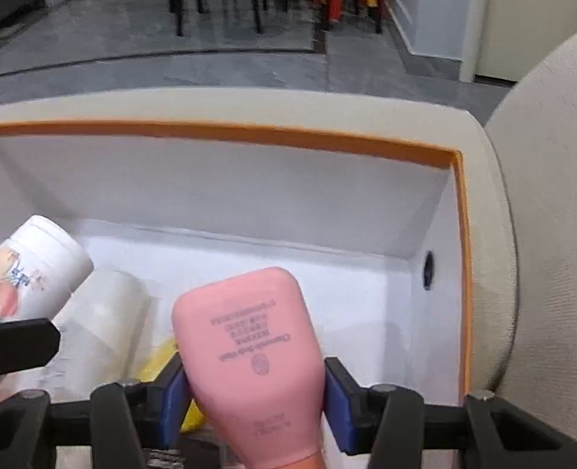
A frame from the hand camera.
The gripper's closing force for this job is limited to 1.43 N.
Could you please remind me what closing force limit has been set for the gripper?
The gripper's closing force is limited to 1.43 N.
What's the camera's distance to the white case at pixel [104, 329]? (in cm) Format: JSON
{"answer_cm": 24.9}
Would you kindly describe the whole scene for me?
A dark gripper is reaching into an open white box with an orange-brown edge, with a pink bottle between its jaws. White containers and something yellow are also in the box. Behind it are a shiny grey floor and some furniture legs.
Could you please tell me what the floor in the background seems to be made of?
The floor seems to be made of smooth, shiny tiles.
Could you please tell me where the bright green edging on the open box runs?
The edging is orange-brown, not green.
